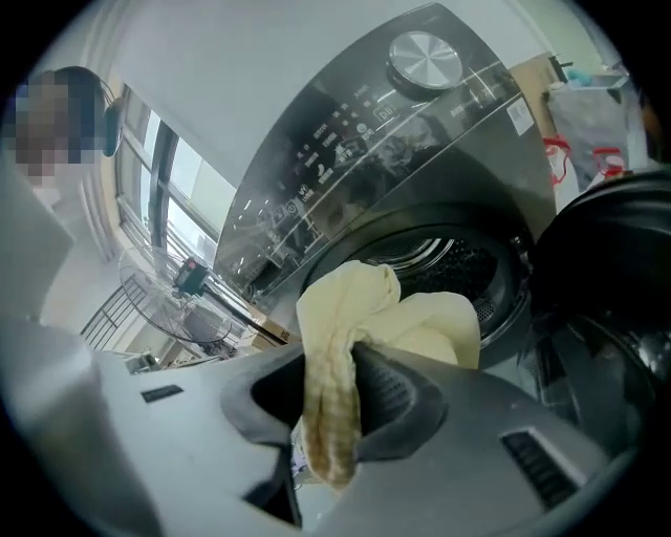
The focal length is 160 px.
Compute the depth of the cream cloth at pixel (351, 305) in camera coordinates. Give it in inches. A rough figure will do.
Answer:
4 inches
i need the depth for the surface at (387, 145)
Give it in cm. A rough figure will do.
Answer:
12 centimetres
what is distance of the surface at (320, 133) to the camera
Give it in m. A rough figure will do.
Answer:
0.13 metres
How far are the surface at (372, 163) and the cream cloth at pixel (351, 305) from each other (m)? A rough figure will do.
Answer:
0.13 metres
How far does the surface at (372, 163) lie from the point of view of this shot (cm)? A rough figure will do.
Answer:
14 centimetres
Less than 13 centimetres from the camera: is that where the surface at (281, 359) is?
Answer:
Yes
